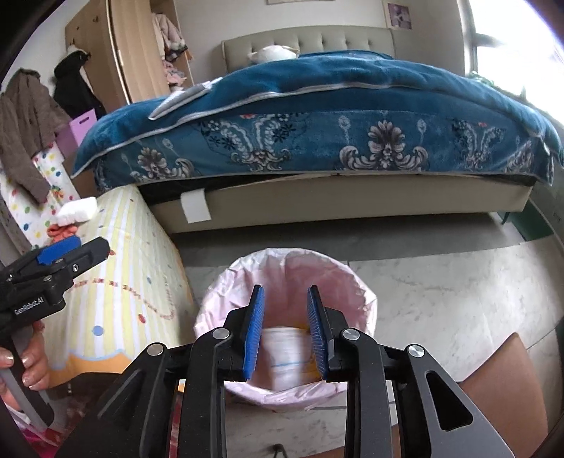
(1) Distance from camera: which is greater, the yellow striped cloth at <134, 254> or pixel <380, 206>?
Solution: pixel <380, 206>
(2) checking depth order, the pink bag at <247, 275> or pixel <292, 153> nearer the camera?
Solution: the pink bag at <247, 275>
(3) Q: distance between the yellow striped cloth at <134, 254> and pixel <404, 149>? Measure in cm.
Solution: 61.3 centimetres
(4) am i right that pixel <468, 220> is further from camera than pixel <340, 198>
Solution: yes
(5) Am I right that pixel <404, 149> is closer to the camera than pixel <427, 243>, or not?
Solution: yes
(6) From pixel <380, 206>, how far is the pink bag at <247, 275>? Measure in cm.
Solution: 44.2 centimetres
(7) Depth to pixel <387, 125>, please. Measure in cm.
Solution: 39.0 centimetres
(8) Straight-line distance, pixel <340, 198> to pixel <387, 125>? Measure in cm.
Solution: 24.8 centimetres
